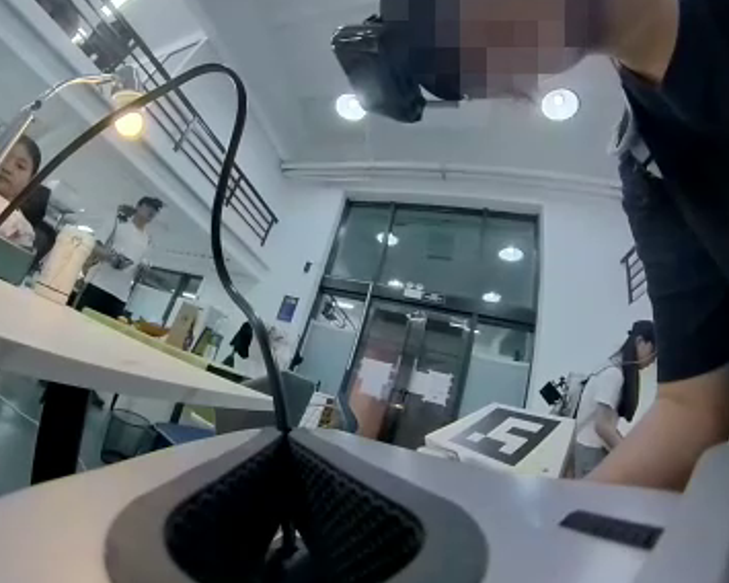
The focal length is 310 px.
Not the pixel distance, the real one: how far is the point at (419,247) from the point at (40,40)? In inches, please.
Approx. 215.7 in
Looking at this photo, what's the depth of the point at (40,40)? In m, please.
Approx. 1.176 m
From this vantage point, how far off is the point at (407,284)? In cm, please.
Approx. 495.5 cm
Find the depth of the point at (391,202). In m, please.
Approx. 5.554 m
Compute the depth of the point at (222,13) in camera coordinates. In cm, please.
Approx. 306.6 cm
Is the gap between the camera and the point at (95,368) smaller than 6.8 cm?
No
